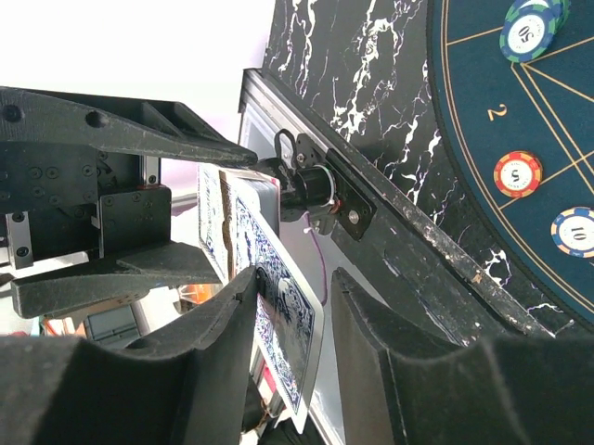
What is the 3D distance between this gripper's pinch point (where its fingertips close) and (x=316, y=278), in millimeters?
530

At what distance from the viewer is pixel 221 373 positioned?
74 millimetres

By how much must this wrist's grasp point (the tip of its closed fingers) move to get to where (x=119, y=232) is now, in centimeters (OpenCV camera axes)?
(-10.6, -1.6, 7.0)

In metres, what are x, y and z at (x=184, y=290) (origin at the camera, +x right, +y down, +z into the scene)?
(-0.270, 0.154, 0.867)

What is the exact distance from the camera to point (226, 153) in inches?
7.44

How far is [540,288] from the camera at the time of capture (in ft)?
1.096

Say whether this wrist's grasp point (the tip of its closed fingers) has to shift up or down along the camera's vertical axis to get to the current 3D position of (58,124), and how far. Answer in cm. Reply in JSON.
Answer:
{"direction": "up", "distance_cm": 6.8}

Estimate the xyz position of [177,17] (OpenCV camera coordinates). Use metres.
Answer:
(-0.194, -0.340, 0.585)

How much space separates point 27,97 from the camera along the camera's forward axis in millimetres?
161

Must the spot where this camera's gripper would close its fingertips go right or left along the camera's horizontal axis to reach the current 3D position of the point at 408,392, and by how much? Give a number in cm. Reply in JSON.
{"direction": "right", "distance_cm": 1.7}

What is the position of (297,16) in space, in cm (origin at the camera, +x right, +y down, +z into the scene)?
(0.0, -31.7, 54.5)

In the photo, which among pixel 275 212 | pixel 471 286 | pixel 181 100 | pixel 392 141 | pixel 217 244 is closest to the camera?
pixel 275 212

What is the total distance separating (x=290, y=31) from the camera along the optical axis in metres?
0.569

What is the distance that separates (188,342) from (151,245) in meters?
0.178

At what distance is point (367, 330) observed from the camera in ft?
0.270

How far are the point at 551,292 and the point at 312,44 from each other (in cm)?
44.1

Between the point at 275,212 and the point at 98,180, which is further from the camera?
the point at 98,180

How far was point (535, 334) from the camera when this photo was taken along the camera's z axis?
0.354m

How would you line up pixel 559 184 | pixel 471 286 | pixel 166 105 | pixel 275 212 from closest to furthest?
pixel 275 212
pixel 166 105
pixel 559 184
pixel 471 286

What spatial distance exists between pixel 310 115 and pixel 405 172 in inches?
8.11

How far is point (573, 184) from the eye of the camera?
292mm

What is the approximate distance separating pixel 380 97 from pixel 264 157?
339mm

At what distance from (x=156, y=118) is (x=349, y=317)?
17.2cm

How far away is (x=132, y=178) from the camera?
0.745 feet

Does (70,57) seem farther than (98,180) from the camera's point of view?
Yes

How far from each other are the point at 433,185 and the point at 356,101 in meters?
0.159
